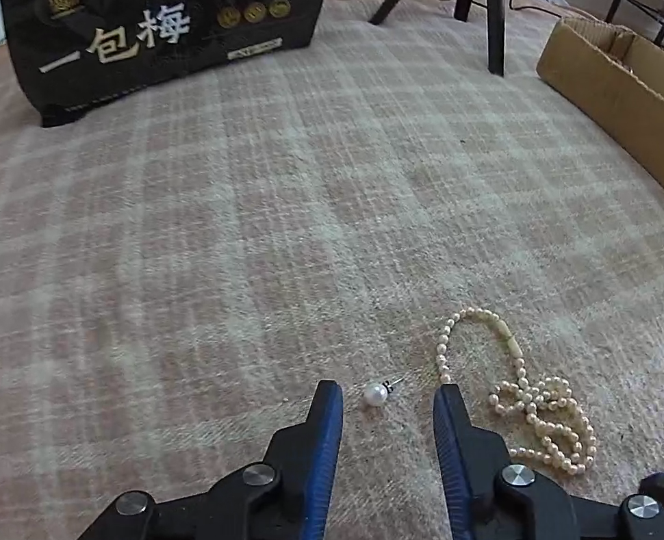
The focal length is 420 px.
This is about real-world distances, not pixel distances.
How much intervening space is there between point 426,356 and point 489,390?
30mm

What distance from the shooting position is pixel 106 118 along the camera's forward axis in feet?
0.817

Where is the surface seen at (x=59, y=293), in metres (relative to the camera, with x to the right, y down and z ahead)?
(-0.131, 0.009, 0.170)

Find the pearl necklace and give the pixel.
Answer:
(540, 411)

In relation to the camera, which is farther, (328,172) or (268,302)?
(328,172)

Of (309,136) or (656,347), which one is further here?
(309,136)

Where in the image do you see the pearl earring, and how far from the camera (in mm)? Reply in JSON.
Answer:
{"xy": [375, 394], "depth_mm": 152}

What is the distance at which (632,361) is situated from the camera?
0.166 m

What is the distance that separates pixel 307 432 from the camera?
0.093 metres

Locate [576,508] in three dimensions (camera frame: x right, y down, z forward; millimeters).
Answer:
(46, 47, 62)

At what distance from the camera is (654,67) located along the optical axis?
32.6 centimetres

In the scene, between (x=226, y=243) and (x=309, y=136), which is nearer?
(x=226, y=243)

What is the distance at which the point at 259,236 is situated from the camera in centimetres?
19.6

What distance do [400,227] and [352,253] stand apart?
30 millimetres

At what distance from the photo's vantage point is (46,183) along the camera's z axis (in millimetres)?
211

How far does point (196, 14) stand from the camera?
250mm

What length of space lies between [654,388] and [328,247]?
178mm

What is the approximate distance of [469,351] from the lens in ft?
0.549

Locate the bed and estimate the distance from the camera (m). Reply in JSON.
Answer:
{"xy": [108, 213], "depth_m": 0.199}

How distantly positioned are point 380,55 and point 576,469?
1.048ft
